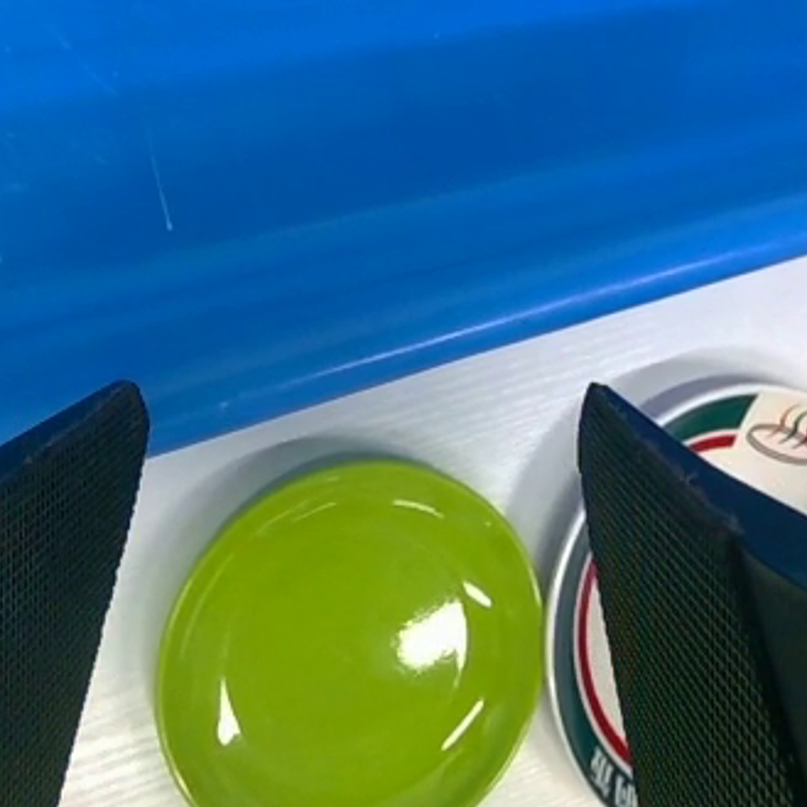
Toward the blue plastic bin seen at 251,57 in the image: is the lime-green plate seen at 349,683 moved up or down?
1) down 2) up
2
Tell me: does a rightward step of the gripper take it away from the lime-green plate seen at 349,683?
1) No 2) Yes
2
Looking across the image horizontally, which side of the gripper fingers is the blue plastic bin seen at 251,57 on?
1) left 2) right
1
